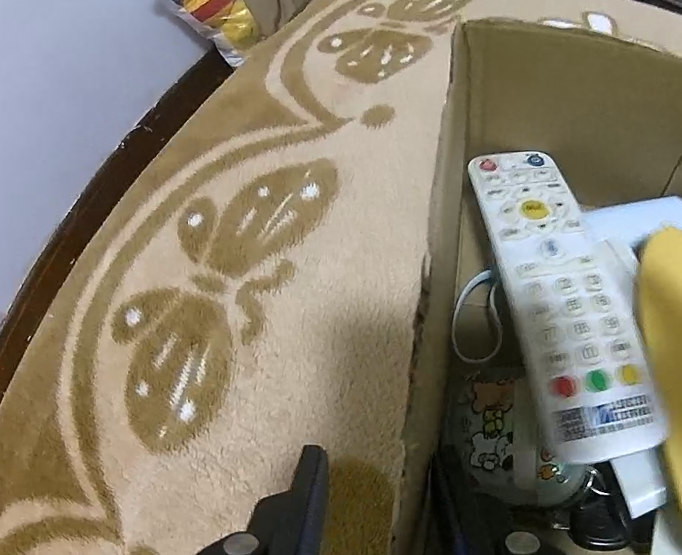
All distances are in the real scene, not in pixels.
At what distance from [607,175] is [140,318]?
0.906 feet

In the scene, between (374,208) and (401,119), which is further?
(401,119)

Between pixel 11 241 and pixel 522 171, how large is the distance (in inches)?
40.66

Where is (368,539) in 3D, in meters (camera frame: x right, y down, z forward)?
(0.010, 0.108, 0.164)

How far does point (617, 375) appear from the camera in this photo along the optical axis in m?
0.119

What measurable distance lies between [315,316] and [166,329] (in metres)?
0.095

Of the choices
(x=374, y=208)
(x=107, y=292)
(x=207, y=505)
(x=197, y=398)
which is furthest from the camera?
(x=107, y=292)

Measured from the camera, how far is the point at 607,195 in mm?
202

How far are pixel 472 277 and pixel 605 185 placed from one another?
0.089 meters

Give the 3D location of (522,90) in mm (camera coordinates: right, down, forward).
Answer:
(72, -80, 166)

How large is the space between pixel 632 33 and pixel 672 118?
9.40 inches

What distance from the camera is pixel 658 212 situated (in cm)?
17.4

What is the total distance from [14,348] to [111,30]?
76.4 centimetres

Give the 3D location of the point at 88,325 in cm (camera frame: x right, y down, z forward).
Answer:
(-17.5, 2.7, 27.5)

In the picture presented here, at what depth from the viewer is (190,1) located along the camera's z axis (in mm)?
869

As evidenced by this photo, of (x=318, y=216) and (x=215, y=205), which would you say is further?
(x=215, y=205)

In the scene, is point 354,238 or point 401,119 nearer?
point 354,238

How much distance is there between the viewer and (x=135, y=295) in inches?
10.80

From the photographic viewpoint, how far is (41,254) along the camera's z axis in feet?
2.916

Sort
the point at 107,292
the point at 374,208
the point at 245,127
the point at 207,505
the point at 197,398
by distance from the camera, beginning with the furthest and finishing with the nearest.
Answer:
the point at 245,127 > the point at 107,292 > the point at 374,208 > the point at 197,398 > the point at 207,505

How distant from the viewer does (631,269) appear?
0.152 meters

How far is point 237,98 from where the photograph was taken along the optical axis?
14.43 inches

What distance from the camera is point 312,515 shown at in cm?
8.7
